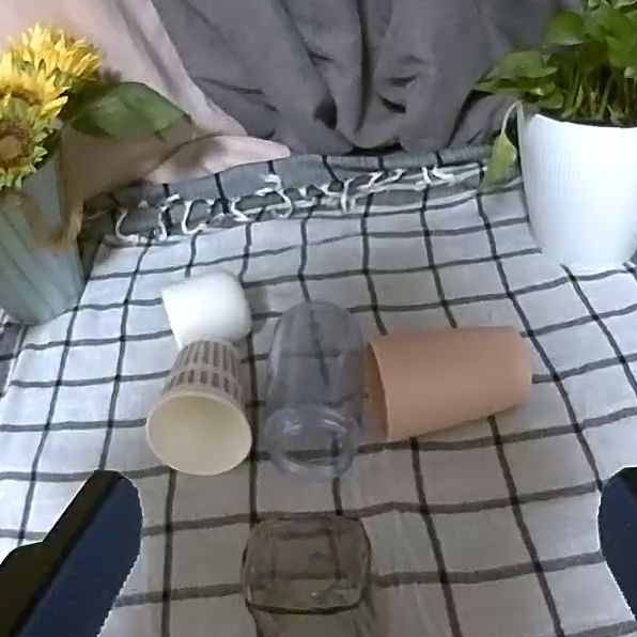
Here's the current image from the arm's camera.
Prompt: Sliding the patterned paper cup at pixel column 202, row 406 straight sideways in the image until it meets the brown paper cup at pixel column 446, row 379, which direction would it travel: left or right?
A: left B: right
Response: B

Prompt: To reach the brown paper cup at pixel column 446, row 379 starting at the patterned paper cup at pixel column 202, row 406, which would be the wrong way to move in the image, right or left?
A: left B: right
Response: A

